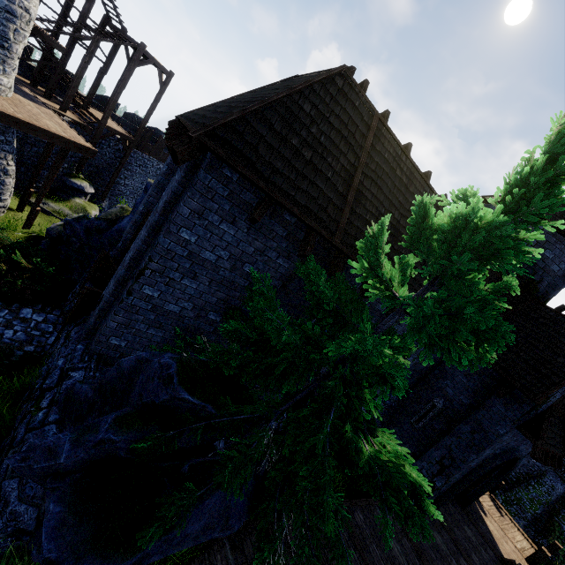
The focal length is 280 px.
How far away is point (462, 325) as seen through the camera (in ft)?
11.6

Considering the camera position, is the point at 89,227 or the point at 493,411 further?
the point at 89,227

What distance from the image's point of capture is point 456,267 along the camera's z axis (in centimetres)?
393

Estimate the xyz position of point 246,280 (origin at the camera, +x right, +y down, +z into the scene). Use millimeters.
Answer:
(-845, -52, 6676)

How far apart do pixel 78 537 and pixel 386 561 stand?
8.38 metres

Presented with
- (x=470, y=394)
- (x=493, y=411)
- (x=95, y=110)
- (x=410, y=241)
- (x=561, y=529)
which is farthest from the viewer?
(x=561, y=529)

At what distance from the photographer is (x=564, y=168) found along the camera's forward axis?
4.03 metres

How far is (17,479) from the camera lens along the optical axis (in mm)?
4250

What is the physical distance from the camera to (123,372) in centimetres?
463

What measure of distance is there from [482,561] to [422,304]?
44.5 ft

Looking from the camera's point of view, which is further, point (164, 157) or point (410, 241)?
point (164, 157)

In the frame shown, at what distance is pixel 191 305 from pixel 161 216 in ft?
6.66

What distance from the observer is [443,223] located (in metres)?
3.99

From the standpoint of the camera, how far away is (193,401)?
3.93 m

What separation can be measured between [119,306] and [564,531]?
135ft

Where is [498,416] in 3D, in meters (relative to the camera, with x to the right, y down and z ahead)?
(7.52, 4.66, 9.84)

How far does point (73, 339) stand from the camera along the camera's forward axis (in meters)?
6.79

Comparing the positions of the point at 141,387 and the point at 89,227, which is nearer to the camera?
the point at 141,387

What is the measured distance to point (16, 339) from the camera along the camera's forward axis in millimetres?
7910

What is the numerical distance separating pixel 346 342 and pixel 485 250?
2248 millimetres

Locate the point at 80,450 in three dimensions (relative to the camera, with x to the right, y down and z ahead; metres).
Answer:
(-2.34, 1.95, 3.28)

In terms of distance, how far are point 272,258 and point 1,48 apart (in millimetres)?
16655

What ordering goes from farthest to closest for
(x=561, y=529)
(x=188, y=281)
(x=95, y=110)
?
(x=561, y=529) → (x=95, y=110) → (x=188, y=281)
